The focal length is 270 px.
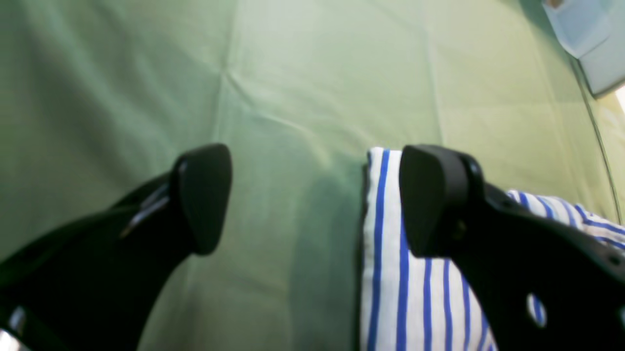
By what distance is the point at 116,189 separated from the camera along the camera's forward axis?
16.7 cm

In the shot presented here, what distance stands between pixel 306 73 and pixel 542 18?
63.8 centimetres

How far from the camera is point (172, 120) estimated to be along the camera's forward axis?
7.69 inches

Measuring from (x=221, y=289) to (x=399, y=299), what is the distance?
13.0cm

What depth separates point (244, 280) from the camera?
0.176 meters

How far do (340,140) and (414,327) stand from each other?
16.4 cm

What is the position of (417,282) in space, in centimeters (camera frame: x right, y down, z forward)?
(8.0, 8.4, 21.3)

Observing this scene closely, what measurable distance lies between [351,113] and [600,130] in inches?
19.91

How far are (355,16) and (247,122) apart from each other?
212 mm

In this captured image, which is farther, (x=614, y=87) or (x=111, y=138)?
(x=614, y=87)

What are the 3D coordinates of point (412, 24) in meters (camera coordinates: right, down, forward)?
(0.133, -0.215, 0.368)

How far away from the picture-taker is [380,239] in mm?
216

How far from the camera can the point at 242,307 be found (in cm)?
17.0

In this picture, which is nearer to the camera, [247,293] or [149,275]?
[149,275]

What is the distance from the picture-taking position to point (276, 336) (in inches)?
6.74

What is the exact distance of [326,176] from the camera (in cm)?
22.9

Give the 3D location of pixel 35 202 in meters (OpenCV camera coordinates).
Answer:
(-0.162, 0.014, 0.149)

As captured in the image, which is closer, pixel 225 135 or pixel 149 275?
pixel 149 275

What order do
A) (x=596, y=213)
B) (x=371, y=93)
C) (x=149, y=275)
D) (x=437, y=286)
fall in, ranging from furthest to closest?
1. (x=596, y=213)
2. (x=371, y=93)
3. (x=437, y=286)
4. (x=149, y=275)

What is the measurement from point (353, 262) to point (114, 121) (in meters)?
0.200

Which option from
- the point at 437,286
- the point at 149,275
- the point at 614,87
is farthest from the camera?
the point at 614,87

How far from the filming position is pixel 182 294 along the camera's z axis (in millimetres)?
160

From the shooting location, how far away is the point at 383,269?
0.208 meters
